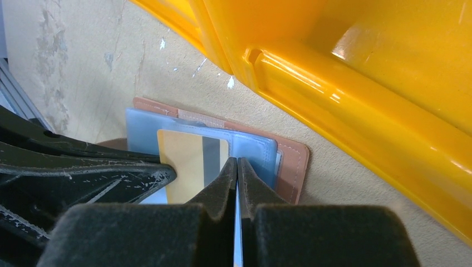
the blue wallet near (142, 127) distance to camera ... 19.3 centimetres
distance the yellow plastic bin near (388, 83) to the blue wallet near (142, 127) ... 16.8 centimetres
